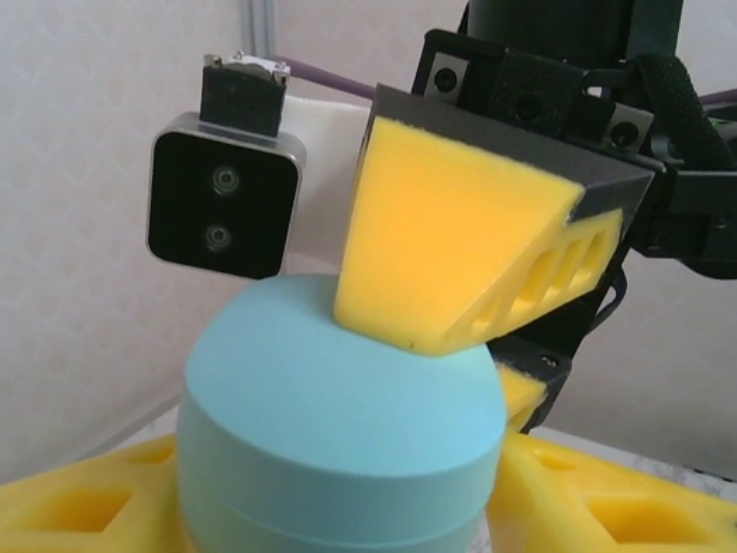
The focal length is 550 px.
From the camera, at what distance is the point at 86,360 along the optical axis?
0.645 m

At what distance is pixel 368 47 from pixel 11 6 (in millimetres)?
412

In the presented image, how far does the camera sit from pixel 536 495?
0.065 metres

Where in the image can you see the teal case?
(333, 474)

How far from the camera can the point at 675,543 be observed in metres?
0.061

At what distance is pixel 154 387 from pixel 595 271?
751 millimetres

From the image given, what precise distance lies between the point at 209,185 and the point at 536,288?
3.98 inches

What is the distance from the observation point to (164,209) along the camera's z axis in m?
0.156

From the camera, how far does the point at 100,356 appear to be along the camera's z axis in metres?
0.661

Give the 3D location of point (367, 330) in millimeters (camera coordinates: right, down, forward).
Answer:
(0, 7, 74)

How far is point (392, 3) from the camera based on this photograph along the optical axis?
703mm

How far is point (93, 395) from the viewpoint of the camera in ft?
2.179

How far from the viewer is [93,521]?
0.209 feet

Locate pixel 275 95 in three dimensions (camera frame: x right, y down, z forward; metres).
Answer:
(-0.027, -0.052, 0.157)

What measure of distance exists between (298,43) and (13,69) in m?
0.388

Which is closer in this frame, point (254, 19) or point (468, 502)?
point (468, 502)

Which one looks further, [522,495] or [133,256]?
[133,256]

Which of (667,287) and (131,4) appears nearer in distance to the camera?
(131,4)
